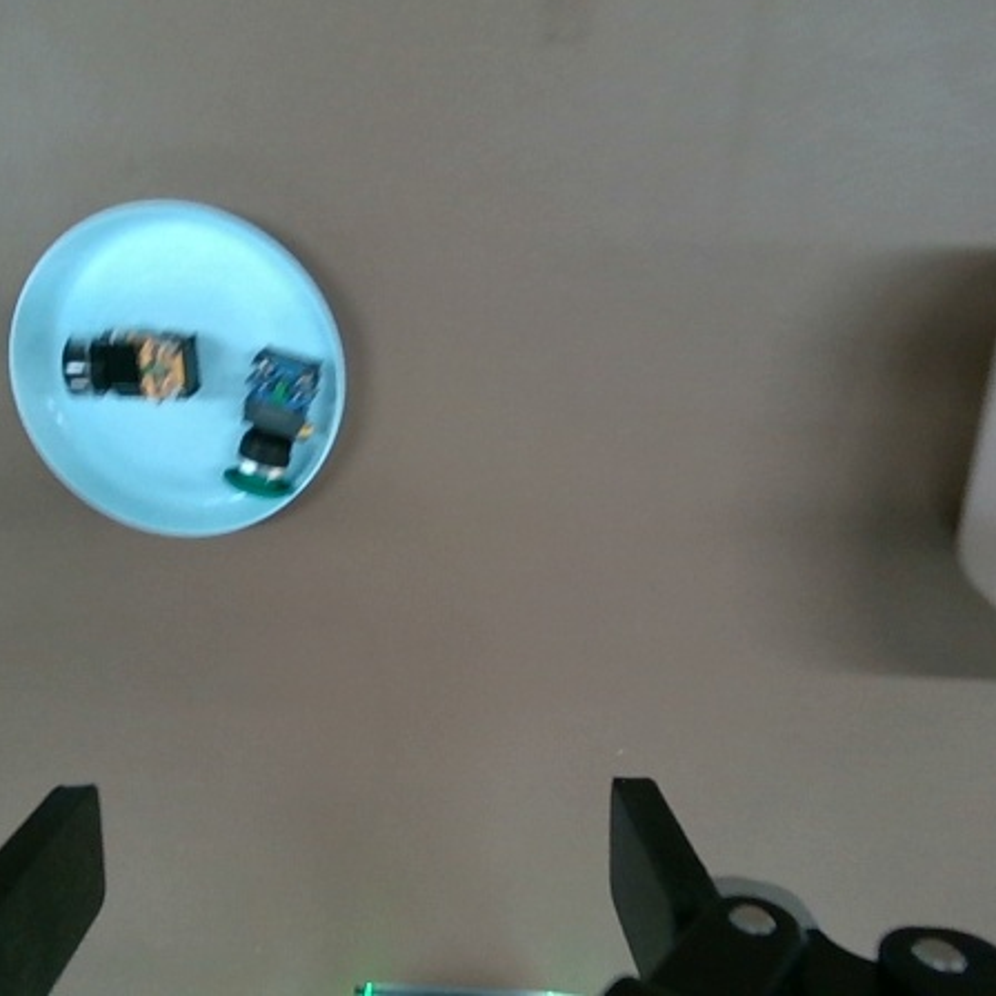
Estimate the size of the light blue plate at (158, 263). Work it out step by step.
Real span ≈ 18.5 cm
Edges: (176, 201), (176, 534)
Apparent span = 534 − 201 = 333 px
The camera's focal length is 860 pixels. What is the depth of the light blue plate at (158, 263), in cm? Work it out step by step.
Distance = focal length × real span ÷ apparent span = 860 × 18.5 ÷ 333 = 47.8 cm
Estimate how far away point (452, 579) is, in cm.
51.9
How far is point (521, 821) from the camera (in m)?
0.572
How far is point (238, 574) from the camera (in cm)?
52.4
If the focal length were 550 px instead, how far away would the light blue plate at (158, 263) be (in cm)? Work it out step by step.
Distance = focal length × real span ÷ apparent span = 550 × 18.5 ÷ 333 = 30.6 cm
